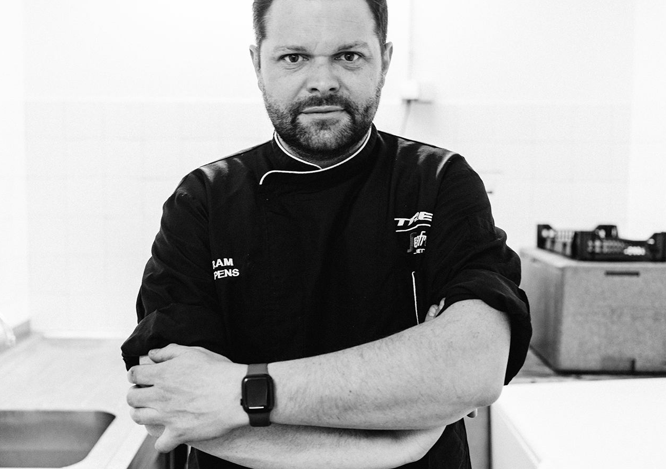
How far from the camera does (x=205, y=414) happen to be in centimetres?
93

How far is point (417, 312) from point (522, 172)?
154 centimetres

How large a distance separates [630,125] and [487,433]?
1252 mm

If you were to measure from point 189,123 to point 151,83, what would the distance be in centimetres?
19

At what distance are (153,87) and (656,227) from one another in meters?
1.79

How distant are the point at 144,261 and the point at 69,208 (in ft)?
1.06

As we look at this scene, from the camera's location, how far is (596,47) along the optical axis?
8.05 feet

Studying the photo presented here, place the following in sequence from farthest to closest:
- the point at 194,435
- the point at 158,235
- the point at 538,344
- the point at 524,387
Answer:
the point at 538,344
the point at 524,387
the point at 158,235
the point at 194,435

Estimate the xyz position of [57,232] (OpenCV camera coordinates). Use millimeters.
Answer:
(-992, -8, 2466)

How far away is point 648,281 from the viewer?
6.58 feet

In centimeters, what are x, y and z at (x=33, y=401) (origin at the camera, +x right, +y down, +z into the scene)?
(-79, 44, 180)

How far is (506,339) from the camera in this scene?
96cm

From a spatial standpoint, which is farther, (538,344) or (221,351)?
(538,344)

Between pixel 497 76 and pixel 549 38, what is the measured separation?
0.23 meters

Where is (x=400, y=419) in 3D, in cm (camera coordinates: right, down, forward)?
(9, 25, 92)

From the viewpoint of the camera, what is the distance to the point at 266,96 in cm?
108

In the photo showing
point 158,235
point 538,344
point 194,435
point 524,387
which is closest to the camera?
point 194,435

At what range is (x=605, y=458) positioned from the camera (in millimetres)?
1412

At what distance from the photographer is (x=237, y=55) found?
2416 millimetres

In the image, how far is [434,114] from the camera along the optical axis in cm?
246

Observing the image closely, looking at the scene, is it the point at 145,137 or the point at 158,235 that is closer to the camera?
the point at 158,235

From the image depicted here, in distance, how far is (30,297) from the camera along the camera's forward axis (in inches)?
97.7

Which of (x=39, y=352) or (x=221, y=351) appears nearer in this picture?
(x=221, y=351)
